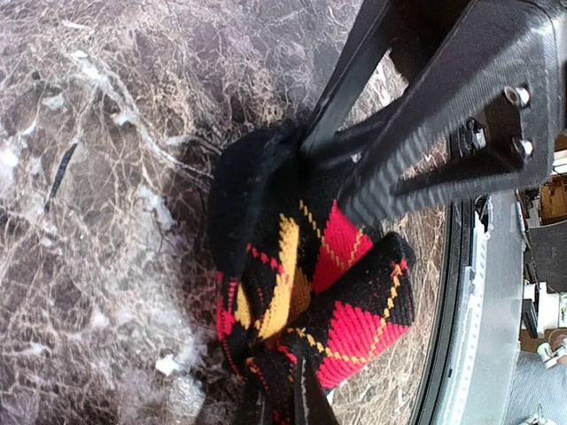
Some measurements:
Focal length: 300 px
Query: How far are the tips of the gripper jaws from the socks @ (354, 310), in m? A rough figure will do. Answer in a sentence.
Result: I'd put it at 0.03 m.
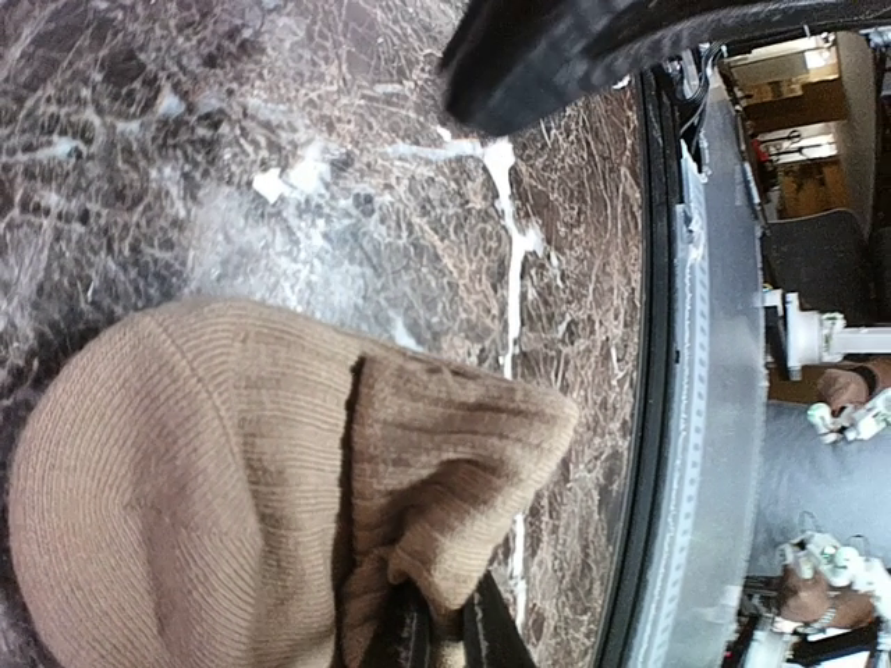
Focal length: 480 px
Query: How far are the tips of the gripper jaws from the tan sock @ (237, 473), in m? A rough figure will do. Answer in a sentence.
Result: I'd put it at 0.05 m.
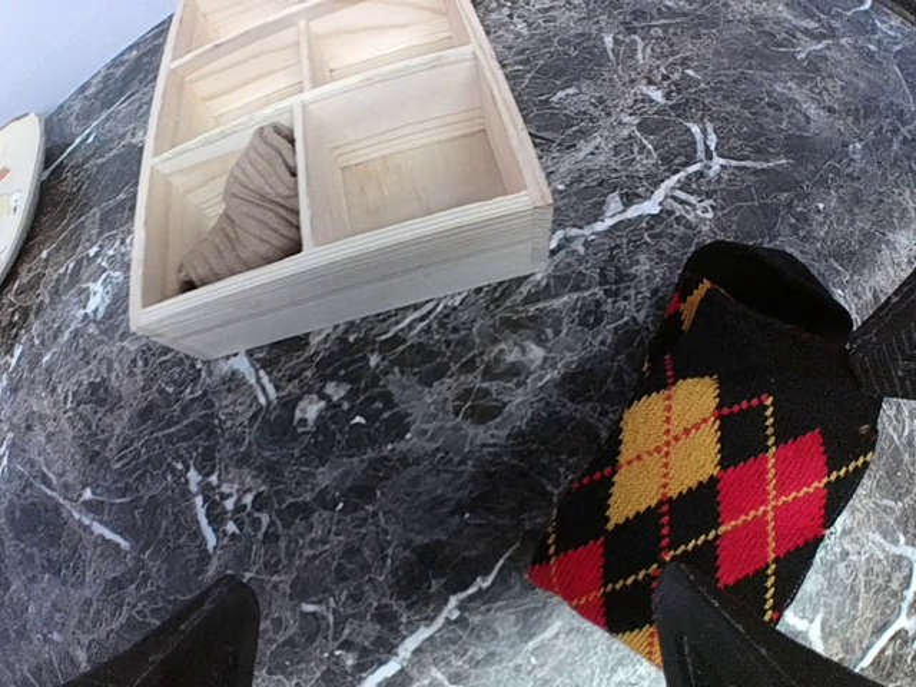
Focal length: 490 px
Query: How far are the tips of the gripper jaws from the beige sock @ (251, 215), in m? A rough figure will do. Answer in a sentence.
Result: I'd put it at 0.16 m.
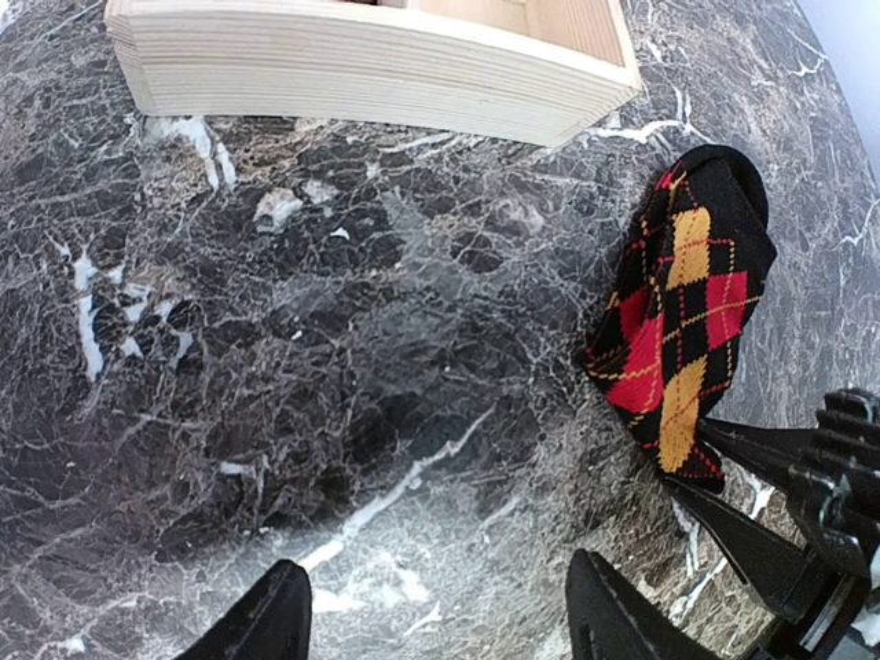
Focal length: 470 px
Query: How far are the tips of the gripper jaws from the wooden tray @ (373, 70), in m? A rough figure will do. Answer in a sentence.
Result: I'd put it at 0.13 m.
